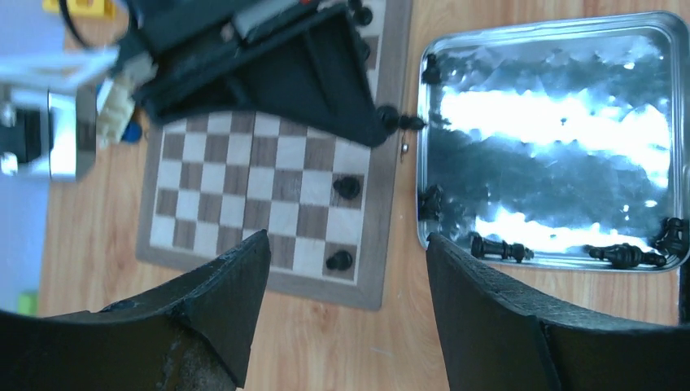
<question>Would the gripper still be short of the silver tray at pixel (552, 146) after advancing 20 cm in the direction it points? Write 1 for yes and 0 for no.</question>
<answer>0</answer>
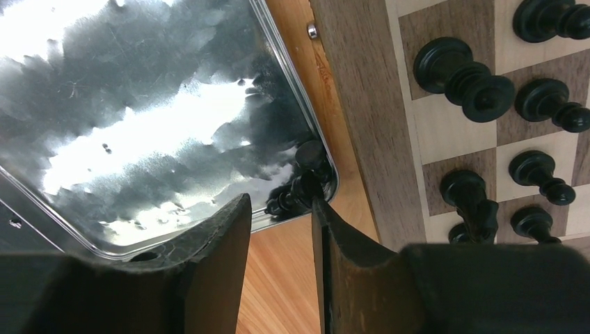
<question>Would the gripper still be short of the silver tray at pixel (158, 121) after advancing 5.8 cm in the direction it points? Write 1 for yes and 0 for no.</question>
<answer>0</answer>
